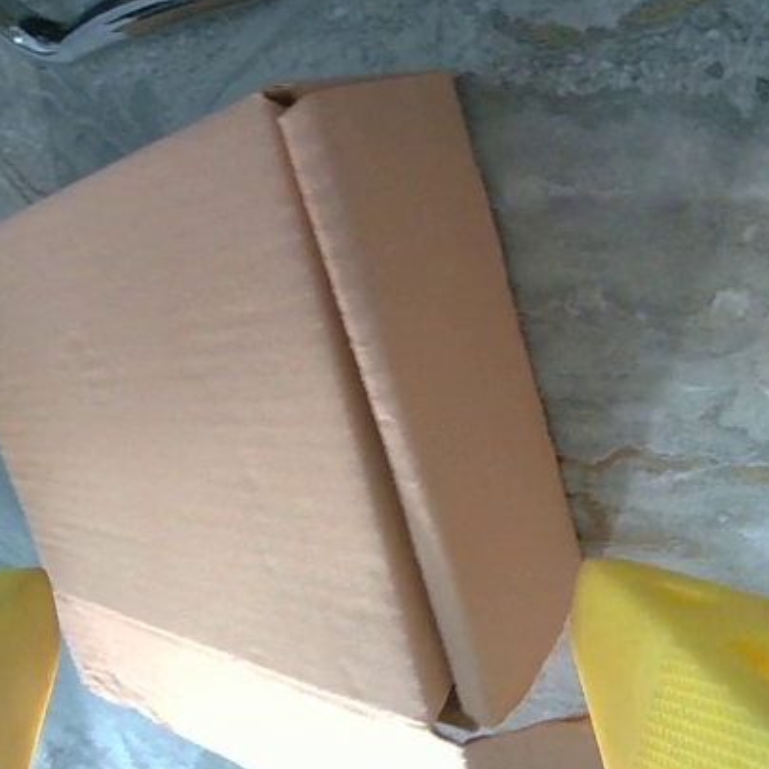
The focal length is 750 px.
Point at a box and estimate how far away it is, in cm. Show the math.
Pixel: (248, 354)
Edges: (182, 132), (355, 728)
Apparent size = sqrt((355 - 182)**2 + (728 - 132)**2) = 621 px
Real size ~ 10.7 cm
Depth = focal length * real size / apparent size = 750 * 10.7 / 621 = 12.9 cm
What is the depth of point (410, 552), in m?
0.112
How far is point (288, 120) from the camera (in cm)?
10.1
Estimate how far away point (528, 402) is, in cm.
13.3
